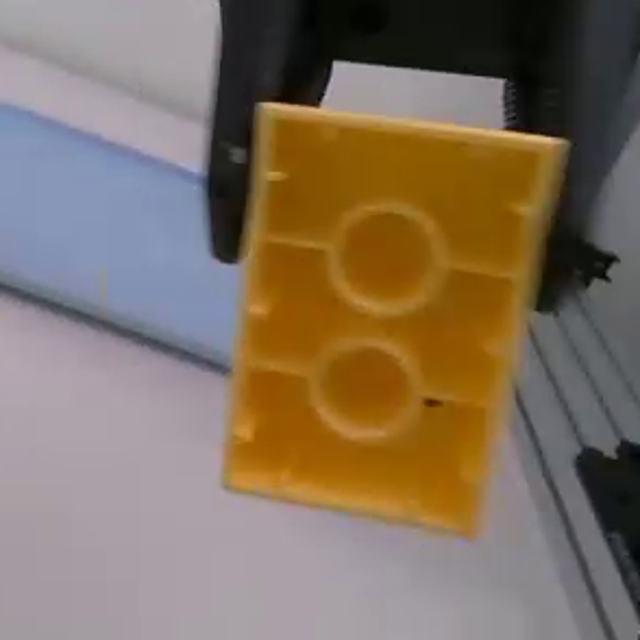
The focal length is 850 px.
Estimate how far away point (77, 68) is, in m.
0.895
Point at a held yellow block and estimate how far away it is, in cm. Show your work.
Location: (390, 314)
Endpoints: (242, 295), (521, 339)
Size in the image = √((521 - 242)² + (339 - 295)²) = 282 px
Real size ≈ 3.2 cm
Distance = focal length · real size / size in the image = 850 · 3.2 / 282 = 9.6 cm
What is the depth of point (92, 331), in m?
0.526
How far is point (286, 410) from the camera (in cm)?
10.4
